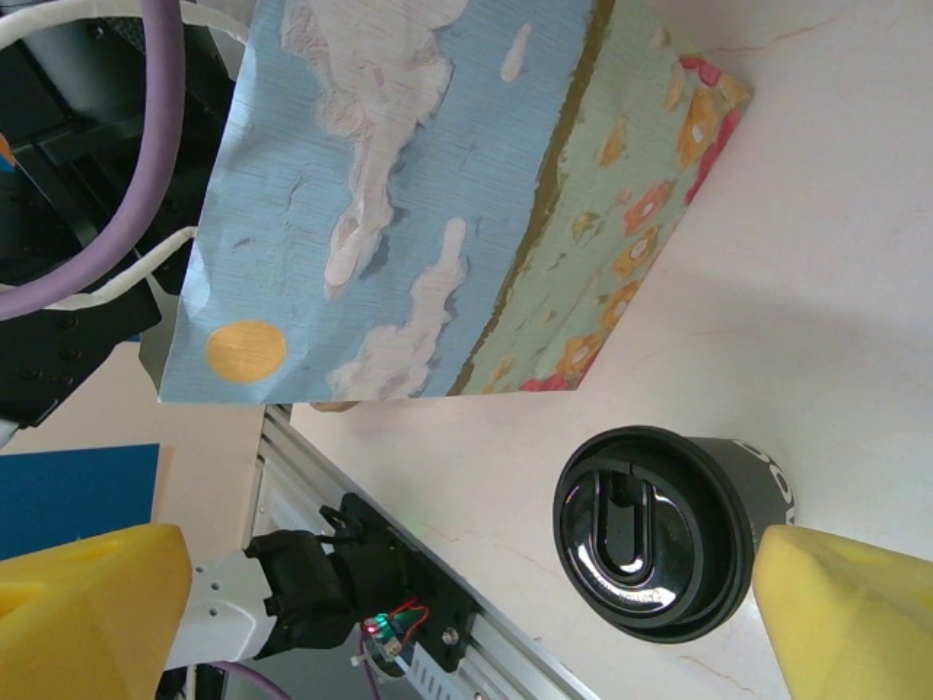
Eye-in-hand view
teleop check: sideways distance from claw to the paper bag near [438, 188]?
left 0.013 m
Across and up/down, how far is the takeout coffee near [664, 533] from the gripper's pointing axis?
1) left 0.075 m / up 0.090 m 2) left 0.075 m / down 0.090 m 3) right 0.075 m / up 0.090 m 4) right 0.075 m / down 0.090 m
4)
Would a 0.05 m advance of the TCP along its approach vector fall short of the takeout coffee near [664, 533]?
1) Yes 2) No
1)
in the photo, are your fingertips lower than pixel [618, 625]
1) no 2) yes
1)
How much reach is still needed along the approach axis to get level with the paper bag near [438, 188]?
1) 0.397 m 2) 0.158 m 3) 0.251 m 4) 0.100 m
2)
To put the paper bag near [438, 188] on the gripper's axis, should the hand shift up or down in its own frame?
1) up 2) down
1)
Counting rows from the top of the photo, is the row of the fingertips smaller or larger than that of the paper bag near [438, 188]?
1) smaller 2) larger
2)
